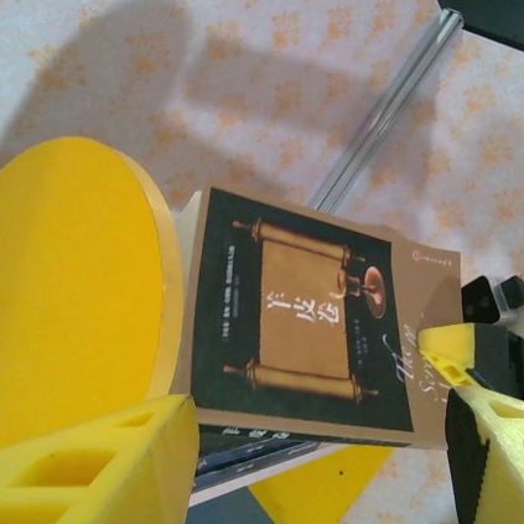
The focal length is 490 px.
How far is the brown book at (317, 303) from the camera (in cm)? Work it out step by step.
Physical span ≈ 13.4 cm
Opposite edges: (310, 435), (323, 214)
Span in the image = √((323 - 310)² + (435 - 214)²) = 221 px
Distance = focal length × physical span / span in the image = 490 × 13.4 / 221 = 29.7 cm
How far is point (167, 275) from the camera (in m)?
0.207
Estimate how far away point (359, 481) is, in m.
0.640
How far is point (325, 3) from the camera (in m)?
0.645
